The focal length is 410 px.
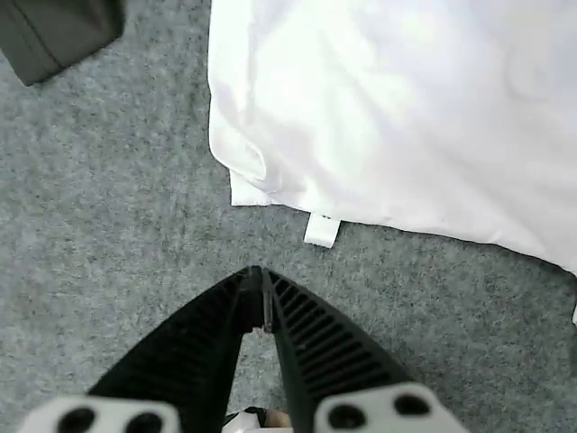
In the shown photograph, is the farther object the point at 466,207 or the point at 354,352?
the point at 466,207

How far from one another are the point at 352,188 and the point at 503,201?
74mm

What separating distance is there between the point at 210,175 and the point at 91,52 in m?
0.077

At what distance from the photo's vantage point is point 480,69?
187 millimetres

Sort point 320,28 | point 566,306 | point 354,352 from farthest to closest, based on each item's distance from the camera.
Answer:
point 566,306 > point 320,28 > point 354,352

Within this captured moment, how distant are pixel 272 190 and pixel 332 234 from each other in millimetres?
37

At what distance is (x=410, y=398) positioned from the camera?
0.251ft

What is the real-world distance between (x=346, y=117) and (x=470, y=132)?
58 millimetres

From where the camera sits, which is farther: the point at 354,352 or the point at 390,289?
the point at 390,289

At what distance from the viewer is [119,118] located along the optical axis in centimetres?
19.7

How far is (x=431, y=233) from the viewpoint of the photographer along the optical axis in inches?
8.17

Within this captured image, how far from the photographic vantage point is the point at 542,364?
226 mm

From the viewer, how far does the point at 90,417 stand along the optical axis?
7.2 centimetres

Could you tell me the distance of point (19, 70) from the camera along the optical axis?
0.189m

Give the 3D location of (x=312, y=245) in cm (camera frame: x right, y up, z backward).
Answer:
(1.8, -1.8, -21.1)

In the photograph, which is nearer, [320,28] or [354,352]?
[354,352]

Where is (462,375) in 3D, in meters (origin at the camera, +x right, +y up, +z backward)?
(0.102, -0.091, -0.228)

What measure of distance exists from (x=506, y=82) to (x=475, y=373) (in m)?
0.154

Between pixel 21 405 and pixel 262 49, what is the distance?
0.789ft

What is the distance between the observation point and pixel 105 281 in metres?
0.218

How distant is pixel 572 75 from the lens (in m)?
0.185

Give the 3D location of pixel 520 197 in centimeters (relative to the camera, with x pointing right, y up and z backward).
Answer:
(11.8, 0.7, -20.0)

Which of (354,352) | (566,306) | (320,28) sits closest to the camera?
(354,352)
